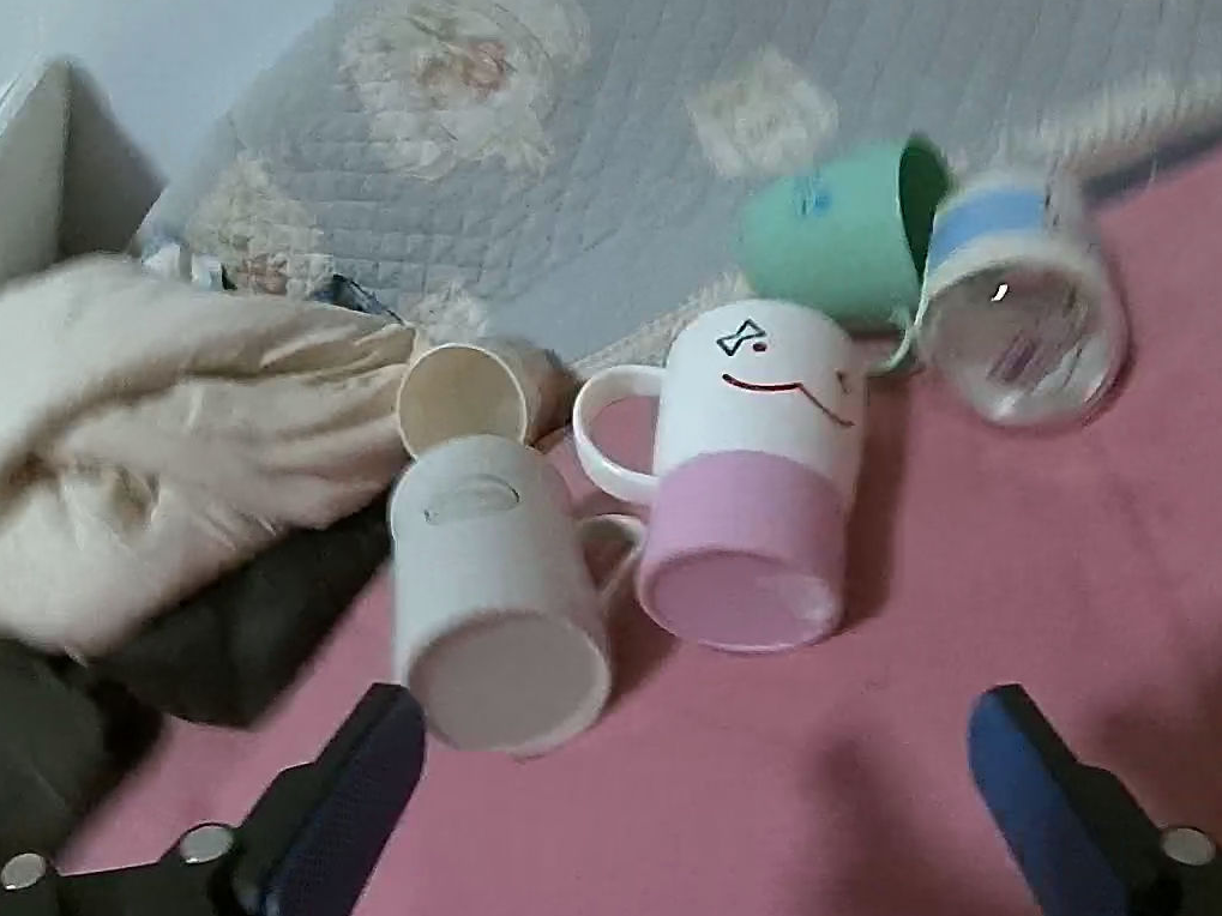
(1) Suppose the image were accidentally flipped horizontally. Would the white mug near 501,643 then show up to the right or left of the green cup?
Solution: right
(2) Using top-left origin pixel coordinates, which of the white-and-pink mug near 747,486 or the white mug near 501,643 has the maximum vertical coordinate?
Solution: the white mug
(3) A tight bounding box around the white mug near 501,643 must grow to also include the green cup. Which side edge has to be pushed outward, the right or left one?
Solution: right
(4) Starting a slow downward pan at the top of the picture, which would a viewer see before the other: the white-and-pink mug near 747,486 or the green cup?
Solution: the green cup
